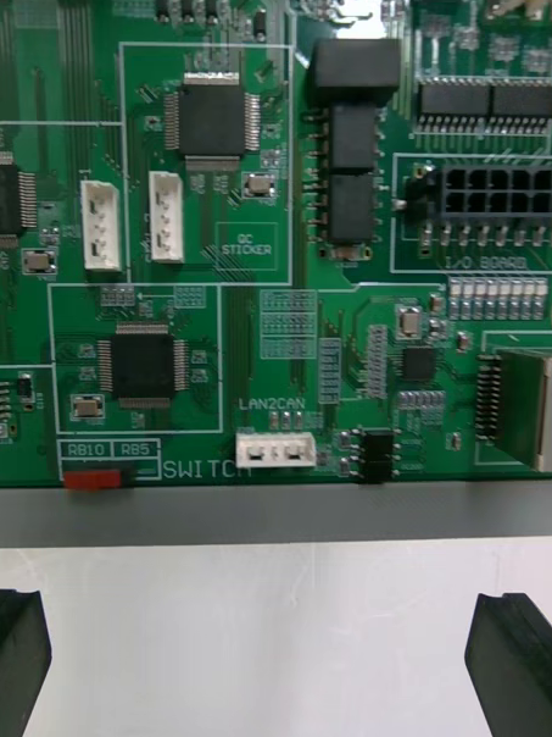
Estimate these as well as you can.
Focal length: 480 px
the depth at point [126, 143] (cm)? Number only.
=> 7.1
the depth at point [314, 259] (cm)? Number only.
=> 7.5
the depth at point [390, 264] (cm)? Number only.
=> 7.6
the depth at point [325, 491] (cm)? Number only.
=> 8.0
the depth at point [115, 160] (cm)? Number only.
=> 7.1
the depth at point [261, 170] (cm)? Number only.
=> 7.3
